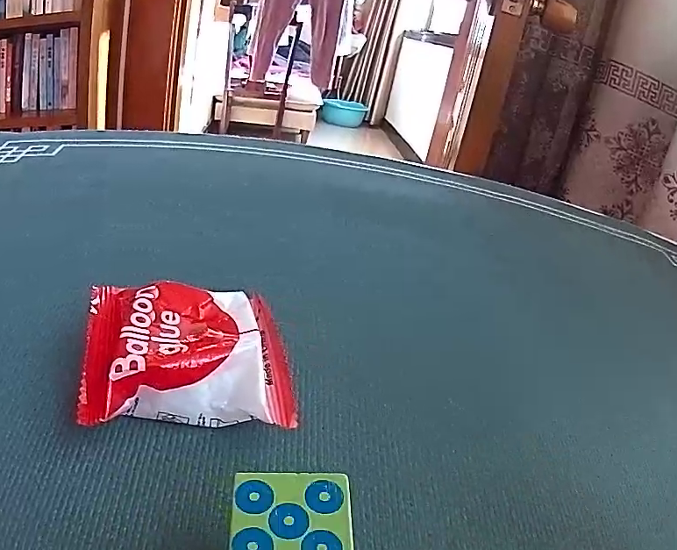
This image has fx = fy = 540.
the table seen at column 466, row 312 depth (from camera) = 27.7 cm
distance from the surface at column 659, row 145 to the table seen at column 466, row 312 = 73.6 cm
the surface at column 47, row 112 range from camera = 114.5 cm
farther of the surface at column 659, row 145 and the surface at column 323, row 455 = the surface at column 659, row 145
